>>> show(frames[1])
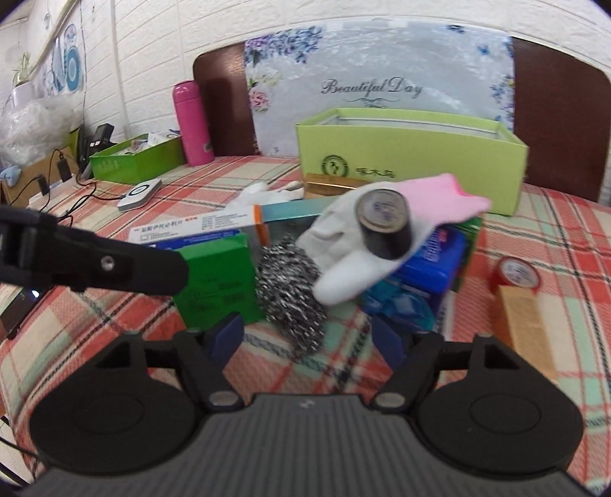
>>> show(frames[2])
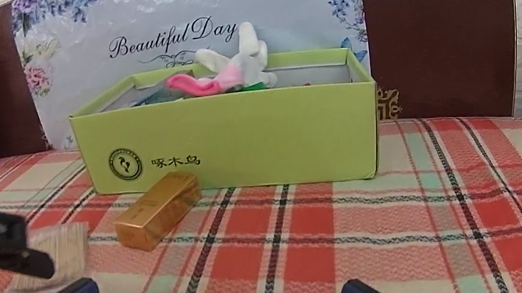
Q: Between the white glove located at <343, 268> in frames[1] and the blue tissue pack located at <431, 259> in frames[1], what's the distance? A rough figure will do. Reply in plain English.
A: Between the white glove located at <343, 268> in frames[1] and the blue tissue pack located at <431, 259> in frames[1], the distance is 5 cm.
